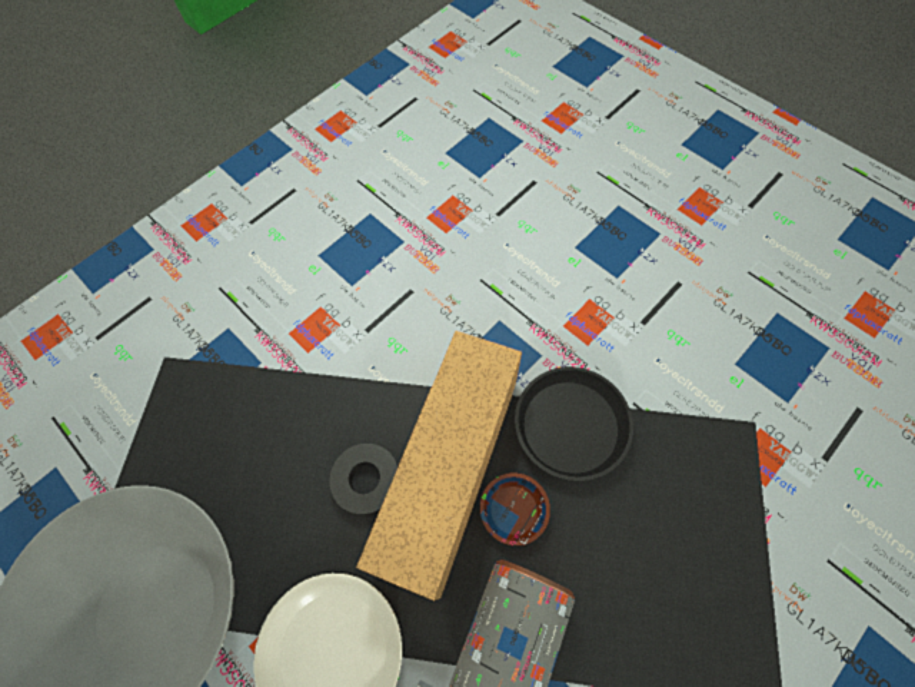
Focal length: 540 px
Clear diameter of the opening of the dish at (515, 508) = 6 cm
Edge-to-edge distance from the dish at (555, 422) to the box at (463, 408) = 1 cm
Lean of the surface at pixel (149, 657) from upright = 90°
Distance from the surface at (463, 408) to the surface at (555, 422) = 13 cm
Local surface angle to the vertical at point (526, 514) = 90°
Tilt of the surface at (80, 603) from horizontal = 51°
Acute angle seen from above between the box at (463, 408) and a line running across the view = 69°
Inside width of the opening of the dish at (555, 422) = 11 cm
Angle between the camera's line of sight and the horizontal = 66°
